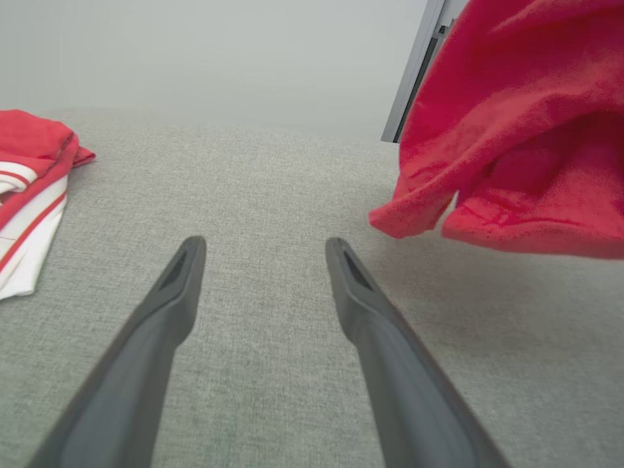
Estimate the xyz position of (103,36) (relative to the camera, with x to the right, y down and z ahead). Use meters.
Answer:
(-0.403, -0.385, 0.557)

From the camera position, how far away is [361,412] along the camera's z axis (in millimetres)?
151

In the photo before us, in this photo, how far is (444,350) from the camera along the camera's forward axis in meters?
0.18

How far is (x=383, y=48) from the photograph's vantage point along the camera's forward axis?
2.025 feet

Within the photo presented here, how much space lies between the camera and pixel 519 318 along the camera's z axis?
208 millimetres

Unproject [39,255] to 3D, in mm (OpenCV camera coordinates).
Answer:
(-161, 13, 171)

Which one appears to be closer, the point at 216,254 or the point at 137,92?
the point at 216,254

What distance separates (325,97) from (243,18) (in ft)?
0.71

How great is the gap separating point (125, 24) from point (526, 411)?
2.525ft

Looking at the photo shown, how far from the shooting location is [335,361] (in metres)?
0.17

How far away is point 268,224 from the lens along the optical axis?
0.23m

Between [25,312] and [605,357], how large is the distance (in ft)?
1.07

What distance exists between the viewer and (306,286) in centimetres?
19.5

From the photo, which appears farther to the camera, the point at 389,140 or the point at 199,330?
the point at 389,140

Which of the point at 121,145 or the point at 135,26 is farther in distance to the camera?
the point at 135,26

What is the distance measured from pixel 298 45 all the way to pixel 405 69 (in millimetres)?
218

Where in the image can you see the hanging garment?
[550, 130]

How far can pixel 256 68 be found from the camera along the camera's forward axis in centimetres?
62.0
